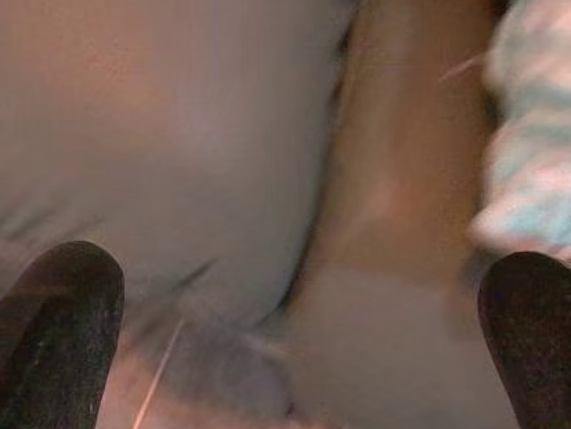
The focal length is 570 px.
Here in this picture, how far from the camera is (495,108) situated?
0.287m

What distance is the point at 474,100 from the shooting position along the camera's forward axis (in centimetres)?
28.8

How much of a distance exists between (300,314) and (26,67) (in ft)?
0.538

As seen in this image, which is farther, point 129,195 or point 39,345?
point 129,195

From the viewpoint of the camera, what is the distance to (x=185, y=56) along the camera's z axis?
0.739ft

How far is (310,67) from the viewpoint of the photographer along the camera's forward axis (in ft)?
0.883

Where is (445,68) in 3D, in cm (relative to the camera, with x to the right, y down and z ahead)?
(8.6, -7.8, 31.0)

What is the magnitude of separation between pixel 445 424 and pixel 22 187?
0.215 m

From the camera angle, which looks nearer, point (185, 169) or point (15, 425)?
point (15, 425)

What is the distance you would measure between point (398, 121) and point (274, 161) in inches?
3.46

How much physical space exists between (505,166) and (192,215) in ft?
0.403

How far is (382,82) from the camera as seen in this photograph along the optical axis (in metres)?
0.312

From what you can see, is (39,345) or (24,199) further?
(24,199)

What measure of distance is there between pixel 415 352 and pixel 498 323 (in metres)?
0.174

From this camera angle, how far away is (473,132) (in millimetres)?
280

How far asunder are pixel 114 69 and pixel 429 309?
0.172m

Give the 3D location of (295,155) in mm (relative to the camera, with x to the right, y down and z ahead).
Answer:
(4, -26, 251)

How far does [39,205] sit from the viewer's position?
214 mm

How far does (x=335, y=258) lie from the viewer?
0.910ft

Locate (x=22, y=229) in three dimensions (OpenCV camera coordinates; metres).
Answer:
(-0.102, 0.006, 0.216)

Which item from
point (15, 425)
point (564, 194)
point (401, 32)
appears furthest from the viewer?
point (401, 32)

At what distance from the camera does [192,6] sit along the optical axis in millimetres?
231

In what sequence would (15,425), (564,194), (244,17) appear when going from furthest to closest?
(244,17), (564,194), (15,425)
